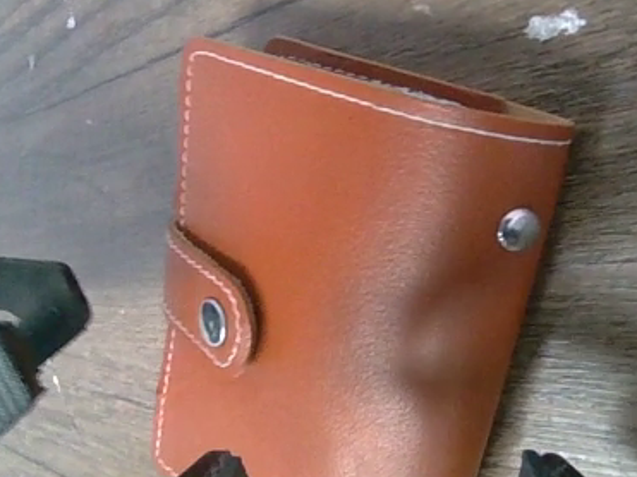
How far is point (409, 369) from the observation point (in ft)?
0.337

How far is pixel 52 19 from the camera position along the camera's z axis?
0.218m

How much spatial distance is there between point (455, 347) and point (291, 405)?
37mm

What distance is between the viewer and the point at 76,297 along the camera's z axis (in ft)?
0.482

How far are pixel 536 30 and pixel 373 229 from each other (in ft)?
0.130

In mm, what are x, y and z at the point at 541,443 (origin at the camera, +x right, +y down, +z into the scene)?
(38, 35, 110)

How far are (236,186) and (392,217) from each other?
0.040 metres

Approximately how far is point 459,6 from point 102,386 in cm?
17.9

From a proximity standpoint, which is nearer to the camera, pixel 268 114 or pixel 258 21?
pixel 268 114

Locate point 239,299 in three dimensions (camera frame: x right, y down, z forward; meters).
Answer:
(-0.015, 0.011, 0.127)

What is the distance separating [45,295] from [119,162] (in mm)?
64

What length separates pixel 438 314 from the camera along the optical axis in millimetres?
99

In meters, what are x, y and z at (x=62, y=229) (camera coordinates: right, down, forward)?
(-0.087, -0.003, 0.236)

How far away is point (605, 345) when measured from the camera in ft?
0.328

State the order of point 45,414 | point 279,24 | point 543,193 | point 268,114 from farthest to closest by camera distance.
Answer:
point 45,414
point 279,24
point 268,114
point 543,193

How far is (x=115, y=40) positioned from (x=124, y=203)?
0.046 metres

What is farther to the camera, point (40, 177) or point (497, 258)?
point (40, 177)

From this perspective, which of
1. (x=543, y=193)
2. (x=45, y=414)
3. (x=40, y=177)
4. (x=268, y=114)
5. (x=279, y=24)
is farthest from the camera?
(x=45, y=414)

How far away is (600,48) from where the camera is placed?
0.310ft

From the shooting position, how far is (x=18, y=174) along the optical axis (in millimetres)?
257

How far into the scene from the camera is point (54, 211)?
0.782ft

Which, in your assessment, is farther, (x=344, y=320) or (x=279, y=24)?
(x=279, y=24)

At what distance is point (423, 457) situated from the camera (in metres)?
0.106
